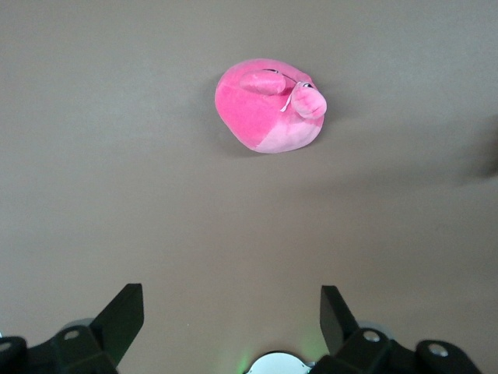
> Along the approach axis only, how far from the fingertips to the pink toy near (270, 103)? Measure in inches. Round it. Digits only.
11
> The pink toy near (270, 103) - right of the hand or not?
yep
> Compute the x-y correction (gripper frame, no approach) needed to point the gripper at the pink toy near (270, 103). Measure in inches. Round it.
right 1, up 6
